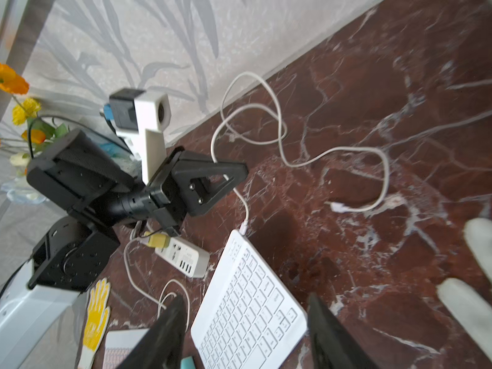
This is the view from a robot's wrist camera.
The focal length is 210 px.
Operator: How far off is the white keyboard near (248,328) from the fingertips in each gripper direction?
Robot: 4 mm to the right, then 201 mm down, then 110 mm forward.
Operator: How far is the white power strip beyond where the jaws currently end, along the gripper axis?
Robot: Approximately 267 mm.
Operator: Compared with the jaws, is the white power strip on the left or the right?
Robot: Left.
